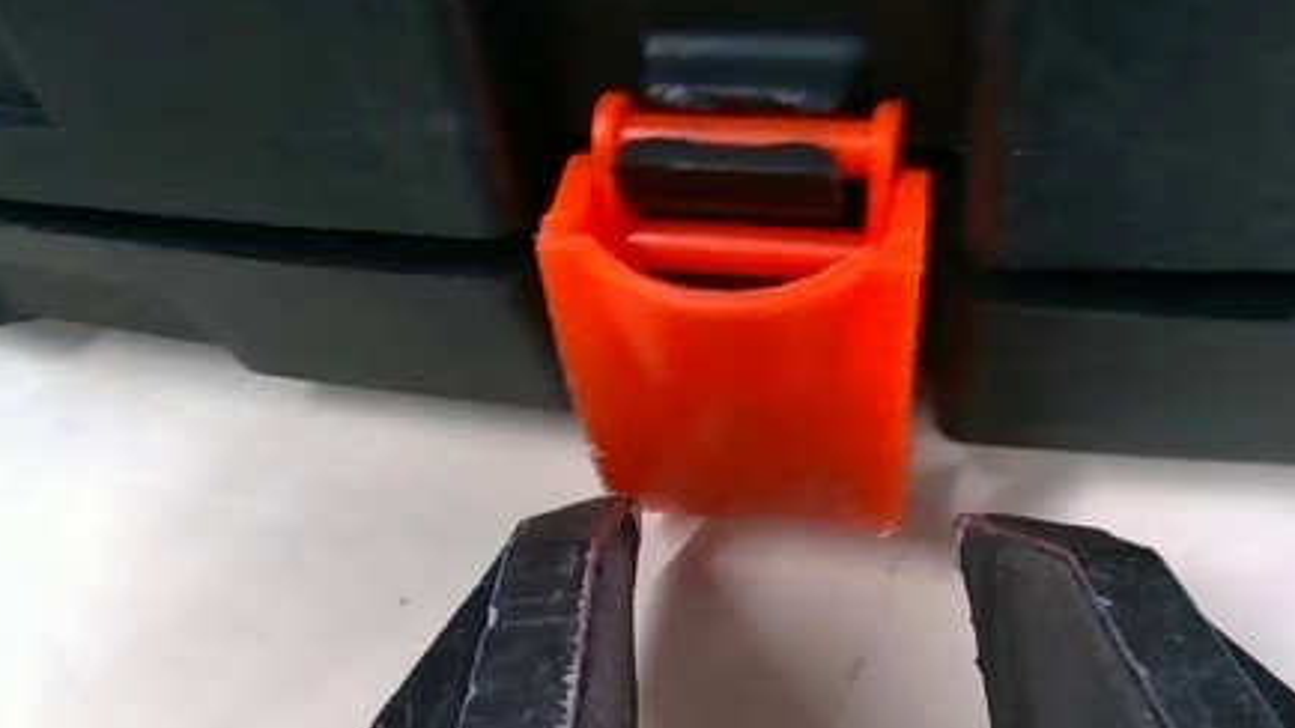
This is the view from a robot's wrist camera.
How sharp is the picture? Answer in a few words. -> Somewhat soft and blurry
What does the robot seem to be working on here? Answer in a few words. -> Opening or closing a case's latch
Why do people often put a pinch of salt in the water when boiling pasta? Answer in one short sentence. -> It seasons the pasta as it cooks.
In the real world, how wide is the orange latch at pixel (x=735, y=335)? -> about 1.1in
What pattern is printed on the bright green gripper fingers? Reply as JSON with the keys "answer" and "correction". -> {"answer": null, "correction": "The gripper fingers are black, not bright green, and have no printed pattern, only scuffs and worn edges."}
